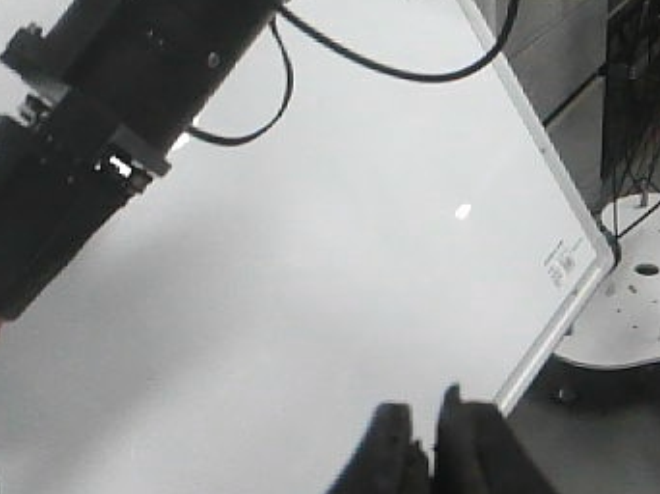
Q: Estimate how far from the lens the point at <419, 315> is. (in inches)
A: 25.9 inches.
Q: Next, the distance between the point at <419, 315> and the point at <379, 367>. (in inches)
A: 2.4 inches.
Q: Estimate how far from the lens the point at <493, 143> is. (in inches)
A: 31.0 inches.
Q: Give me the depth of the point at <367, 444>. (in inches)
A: 4.4 inches.
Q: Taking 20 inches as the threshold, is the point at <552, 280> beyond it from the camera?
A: Yes.
